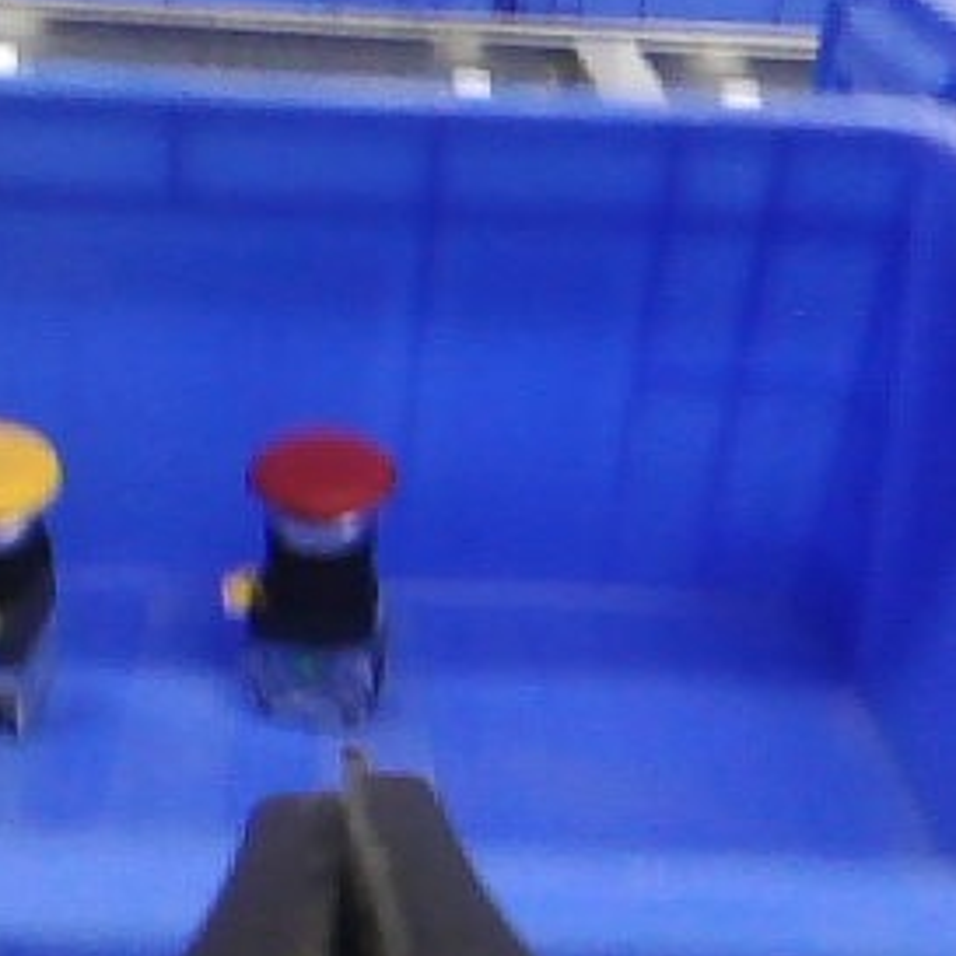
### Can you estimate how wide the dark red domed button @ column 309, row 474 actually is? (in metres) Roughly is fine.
0.04

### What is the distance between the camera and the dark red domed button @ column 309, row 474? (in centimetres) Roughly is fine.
42

